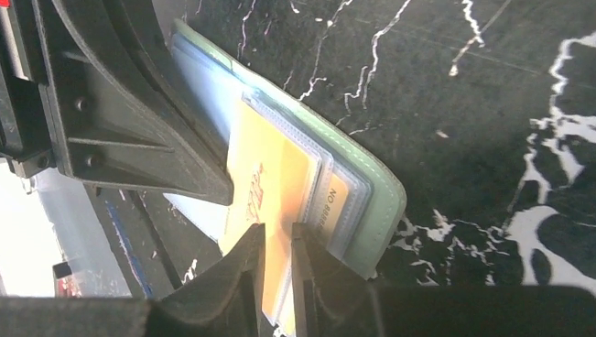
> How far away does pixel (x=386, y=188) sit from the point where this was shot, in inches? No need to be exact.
The depth is 5in.
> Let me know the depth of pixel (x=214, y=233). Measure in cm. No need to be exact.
Roughly 21cm.
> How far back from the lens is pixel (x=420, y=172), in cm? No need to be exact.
Around 12cm.
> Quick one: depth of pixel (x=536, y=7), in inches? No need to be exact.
The camera is 4in from pixel (x=536, y=7).
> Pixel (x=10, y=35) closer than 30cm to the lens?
Yes.
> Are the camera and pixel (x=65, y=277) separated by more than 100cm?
No.
